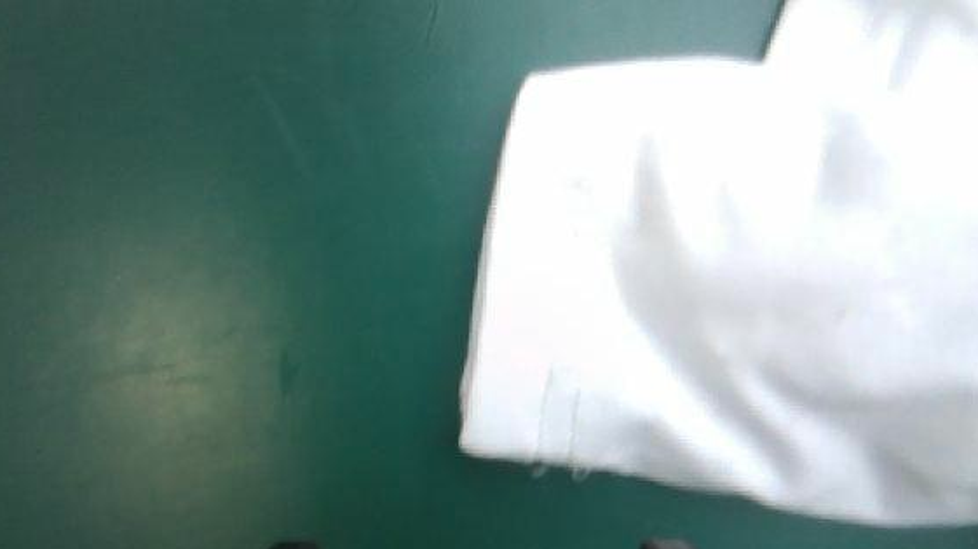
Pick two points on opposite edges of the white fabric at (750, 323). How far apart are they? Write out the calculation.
Physical span ≈ 8.0 cm
Opposite edges: (750, 63), (750, 495)
Span in the image = 495 − 63 = 432 px
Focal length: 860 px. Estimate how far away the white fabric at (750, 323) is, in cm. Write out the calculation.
Distance from the camera = focal length × physical span ÷ span in the image = 860 × 8.0 ÷ 432 = 15.9 cm
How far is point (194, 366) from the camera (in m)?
0.173
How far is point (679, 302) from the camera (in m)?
0.161
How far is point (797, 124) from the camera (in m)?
0.156
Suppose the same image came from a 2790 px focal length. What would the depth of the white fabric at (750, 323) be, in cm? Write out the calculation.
Distance from the camera = focal length × physical span ÷ span in the image = 2790 × 8.0 ÷ 432 = 51.7 cm
